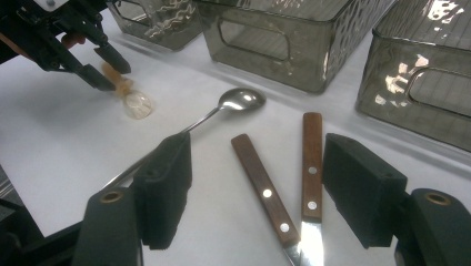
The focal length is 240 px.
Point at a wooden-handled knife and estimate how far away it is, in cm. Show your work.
Pixel: (266, 191)
Edge pixels: (262, 203), (278, 195)
Span in pixels = sqrt((278 - 262)^2 + (203 - 195)^2) = 18 px
Actual span ≈ 1.3 cm
Distance from the camera = focal length * actual span / span in pixels = 240 * 1.3 / 18 = 17.3 cm
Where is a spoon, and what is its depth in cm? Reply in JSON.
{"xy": [241, 99], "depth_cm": 24.2}
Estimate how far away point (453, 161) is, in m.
0.176
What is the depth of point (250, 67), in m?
0.269
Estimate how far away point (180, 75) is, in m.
0.300
